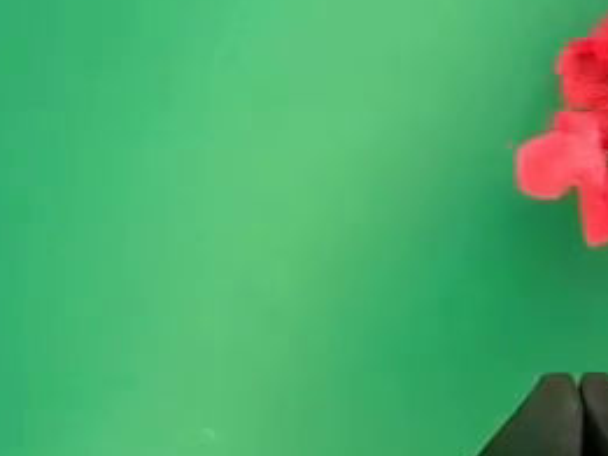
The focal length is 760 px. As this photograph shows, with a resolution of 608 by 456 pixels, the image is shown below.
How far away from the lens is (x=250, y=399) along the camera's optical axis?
9.20 inches

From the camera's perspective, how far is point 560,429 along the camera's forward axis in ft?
0.257

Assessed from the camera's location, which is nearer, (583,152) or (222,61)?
(583,152)

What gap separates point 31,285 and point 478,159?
13.6cm

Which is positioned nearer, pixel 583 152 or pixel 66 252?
pixel 583 152

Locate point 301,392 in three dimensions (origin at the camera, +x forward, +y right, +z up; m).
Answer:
(0.231, 0.000, -0.049)

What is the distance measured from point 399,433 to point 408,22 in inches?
4.80

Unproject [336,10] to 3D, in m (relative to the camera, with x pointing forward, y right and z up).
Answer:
(0.222, 0.010, 0.062)

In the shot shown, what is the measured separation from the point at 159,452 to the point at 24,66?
118 mm

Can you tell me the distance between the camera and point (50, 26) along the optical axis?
237mm

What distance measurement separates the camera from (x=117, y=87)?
23.5cm

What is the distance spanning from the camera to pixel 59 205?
24.0 cm

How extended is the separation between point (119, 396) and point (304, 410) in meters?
0.055

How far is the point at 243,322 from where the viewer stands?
0.763ft

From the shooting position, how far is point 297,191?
22.7cm

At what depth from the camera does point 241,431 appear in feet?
0.770

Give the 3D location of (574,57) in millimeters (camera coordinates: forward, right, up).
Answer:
(208, 77, 49)

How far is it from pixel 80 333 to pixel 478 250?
0.395ft

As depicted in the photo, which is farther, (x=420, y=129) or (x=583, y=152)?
(x=420, y=129)

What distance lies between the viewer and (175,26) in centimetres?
23.1

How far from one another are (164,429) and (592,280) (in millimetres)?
137
